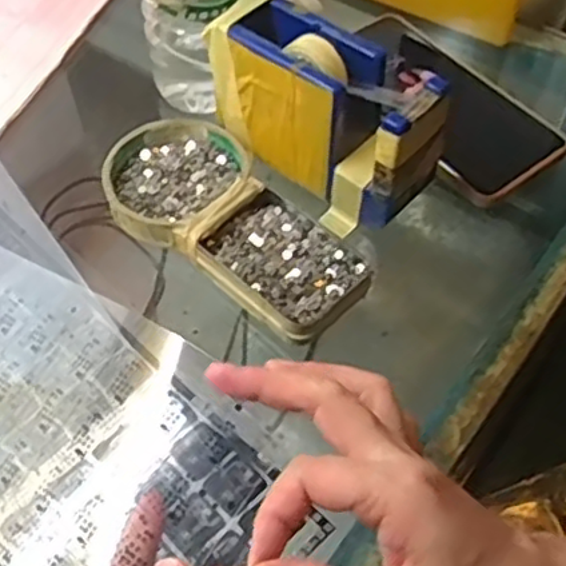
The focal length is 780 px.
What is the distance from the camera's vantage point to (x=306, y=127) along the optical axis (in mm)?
443

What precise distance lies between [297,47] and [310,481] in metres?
0.242

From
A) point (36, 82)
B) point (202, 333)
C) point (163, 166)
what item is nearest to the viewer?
point (163, 166)

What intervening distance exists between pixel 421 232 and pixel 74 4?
12.53 inches

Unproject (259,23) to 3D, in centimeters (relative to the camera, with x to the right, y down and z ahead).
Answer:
(-1.4, -14.6, 45.5)

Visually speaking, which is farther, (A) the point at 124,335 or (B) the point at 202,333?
(B) the point at 202,333

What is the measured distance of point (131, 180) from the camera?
46.8 cm

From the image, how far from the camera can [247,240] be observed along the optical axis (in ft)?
1.462

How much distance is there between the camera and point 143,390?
1.278ft

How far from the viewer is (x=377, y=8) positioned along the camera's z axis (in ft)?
1.974

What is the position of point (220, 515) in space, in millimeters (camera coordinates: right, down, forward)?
(-29, 109, 353)

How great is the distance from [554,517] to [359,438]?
995 millimetres

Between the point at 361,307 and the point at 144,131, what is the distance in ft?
0.772

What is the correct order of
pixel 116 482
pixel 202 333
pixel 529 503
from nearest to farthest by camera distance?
pixel 116 482 < pixel 202 333 < pixel 529 503

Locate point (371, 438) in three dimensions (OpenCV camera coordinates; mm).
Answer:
(35, 61, 300)

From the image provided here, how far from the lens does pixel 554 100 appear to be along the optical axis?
0.591m

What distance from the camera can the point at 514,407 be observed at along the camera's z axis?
1267 millimetres

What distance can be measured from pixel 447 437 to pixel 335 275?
105 mm

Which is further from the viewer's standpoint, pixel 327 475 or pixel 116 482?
pixel 116 482

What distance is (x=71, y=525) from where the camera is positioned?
0.350m

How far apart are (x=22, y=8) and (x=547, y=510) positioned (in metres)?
1.001

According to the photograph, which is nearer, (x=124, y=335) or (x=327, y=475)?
(x=327, y=475)

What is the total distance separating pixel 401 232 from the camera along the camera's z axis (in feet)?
2.125
